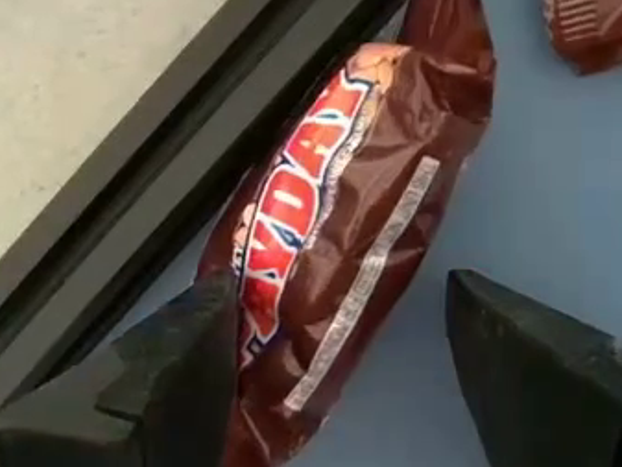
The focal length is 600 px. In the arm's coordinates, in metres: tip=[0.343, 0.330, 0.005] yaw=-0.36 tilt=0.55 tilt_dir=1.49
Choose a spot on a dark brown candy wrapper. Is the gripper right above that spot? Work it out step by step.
Dark brown candy wrapper: pixel (351, 216)
Spot straight below the gripper: (346, 307)
Error right in the image ≈ 0.002 m
Error up in the image ≈ 0.014 m
Image right, in the arm's axes = (cos(yaw), sin(yaw)) = (cos(-0.36), sin(-0.36)) = (0.936, -0.352)
Image up, in the arm's axes = (-sin(yaw), cos(yaw)) = (0.352, 0.936)
Move = error right × image right + error up × image up = 0.002 × (0.936, -0.352) + 0.014 × (0.352, 0.936) = (0.007, 0.012) m
New position = tip + move = (0.343, 0.330) + (0.007, 0.012) = (0.350, 0.342) m
Distance to move = √(0.007² + 0.012²) = 0.014 m
Lined up (within 0.02 m)? 0.014 < 0.02, so yes
